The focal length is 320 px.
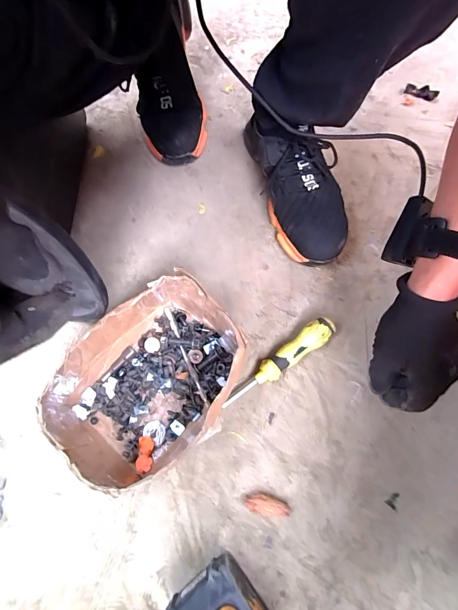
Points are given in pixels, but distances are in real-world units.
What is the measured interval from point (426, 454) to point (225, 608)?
0.916ft

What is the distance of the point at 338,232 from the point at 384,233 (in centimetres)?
10.8

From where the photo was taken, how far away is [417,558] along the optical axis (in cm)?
35.6

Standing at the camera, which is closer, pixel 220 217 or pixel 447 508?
pixel 447 508

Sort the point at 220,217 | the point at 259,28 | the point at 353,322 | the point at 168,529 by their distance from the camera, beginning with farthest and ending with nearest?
1. the point at 259,28
2. the point at 220,217
3. the point at 353,322
4. the point at 168,529

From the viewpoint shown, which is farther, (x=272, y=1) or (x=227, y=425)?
(x=272, y=1)

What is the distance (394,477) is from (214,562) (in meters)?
0.224

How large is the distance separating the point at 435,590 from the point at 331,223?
1.401ft

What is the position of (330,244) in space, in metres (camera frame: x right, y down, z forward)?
(0.131, -0.078, 0.420)

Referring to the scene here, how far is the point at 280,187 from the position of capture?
0.431 meters

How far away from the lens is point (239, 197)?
19.80 inches

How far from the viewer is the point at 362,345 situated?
0.430 metres

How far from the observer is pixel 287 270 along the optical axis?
468 mm

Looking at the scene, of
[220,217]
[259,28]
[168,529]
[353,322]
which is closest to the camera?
[168,529]

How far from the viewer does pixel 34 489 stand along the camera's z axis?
0.375 metres

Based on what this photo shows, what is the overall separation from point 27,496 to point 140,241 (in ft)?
1.142

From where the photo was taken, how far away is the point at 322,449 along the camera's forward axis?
38.9 centimetres

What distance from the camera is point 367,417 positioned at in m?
0.401

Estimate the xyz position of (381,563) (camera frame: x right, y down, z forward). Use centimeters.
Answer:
(16.7, 28.3, 35.5)

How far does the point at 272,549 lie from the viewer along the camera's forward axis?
358mm

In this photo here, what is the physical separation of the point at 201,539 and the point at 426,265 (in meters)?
0.367

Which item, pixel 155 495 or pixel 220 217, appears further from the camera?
pixel 220 217

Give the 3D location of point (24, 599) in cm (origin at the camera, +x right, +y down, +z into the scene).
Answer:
(-21.5, 31.0, 34.1)
